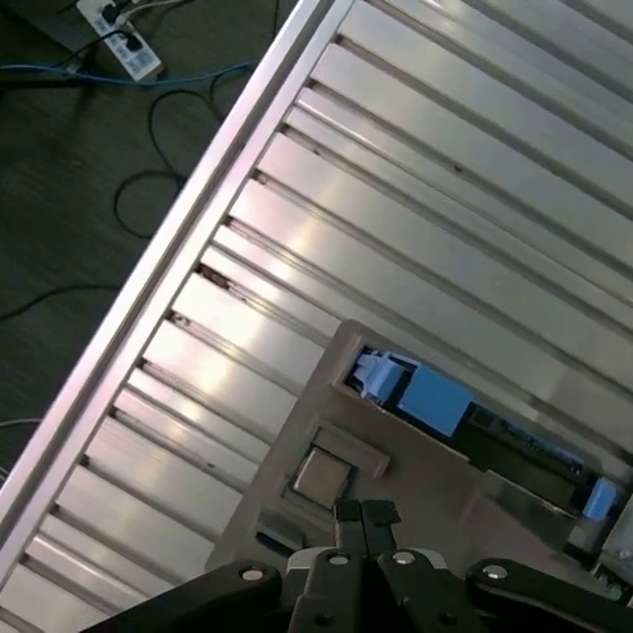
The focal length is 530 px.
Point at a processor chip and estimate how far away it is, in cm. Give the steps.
Location: (326, 474)
Edges: (310, 500), (334, 456)
Span in the image = √((334 - 310)² + (500 - 456)²) = 50 px
True span ≈ 3.3 cm
Depth = focal length · true span / span in the image = 530 · 3.3 / 50 = 35.0 cm
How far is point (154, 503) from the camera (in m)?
0.37
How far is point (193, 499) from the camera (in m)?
0.37
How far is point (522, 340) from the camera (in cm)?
38.4
